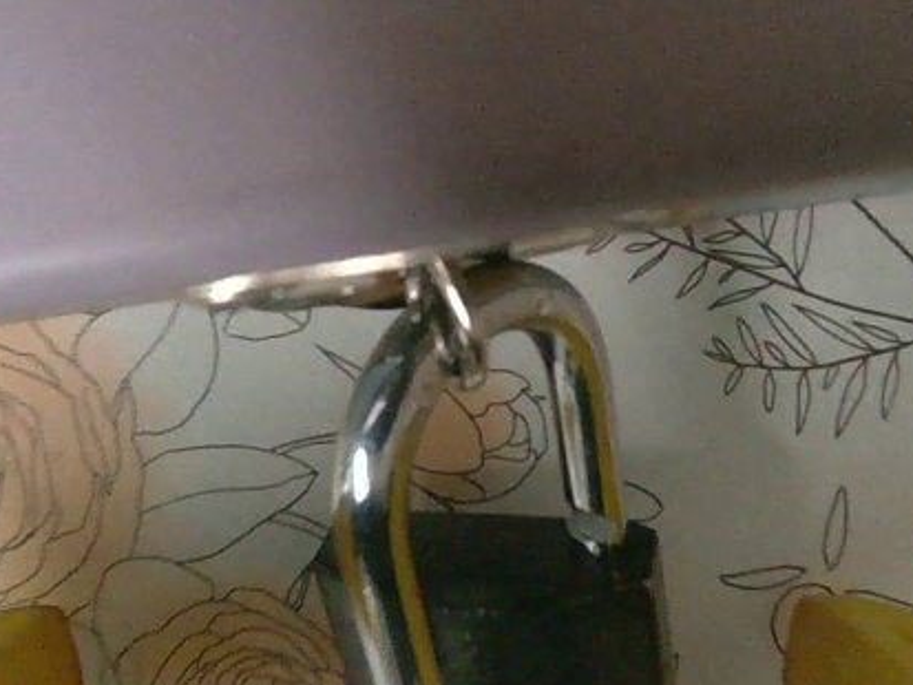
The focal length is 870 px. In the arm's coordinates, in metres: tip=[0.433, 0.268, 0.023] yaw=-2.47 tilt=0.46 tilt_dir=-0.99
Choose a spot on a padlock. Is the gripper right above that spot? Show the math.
Padlock: pixel (516, 670)
Spot straight below the gripper: (433, 644)
Offset right in the picture: about 0.006 m
Offset up in the picture: about 0.004 m
Picture right, in the arm's axes = (cos(yaw), sin(yaw)) = (cos(-2.47), sin(-2.47)) = (-0.783, -0.622)
Picture up, in the arm's axes = (-sin(yaw), cos(yaw)) = (0.622, -0.783)
Move = offset right * picture right + offset up * picture up = 0.006 * (-0.783, -0.622) + 0.004 * (0.622, -0.783) = (-0.002, -0.007) m
Goal = tip + move = (0.433, 0.268) + (-0.002, -0.007) = (0.431, 0.261) m
Length of the move = sqrt((-0.002)^2 + (-0.007)^2) = 0.007 m
Lined up (within 0.02 m)? 0.007 < 0.02, so yes
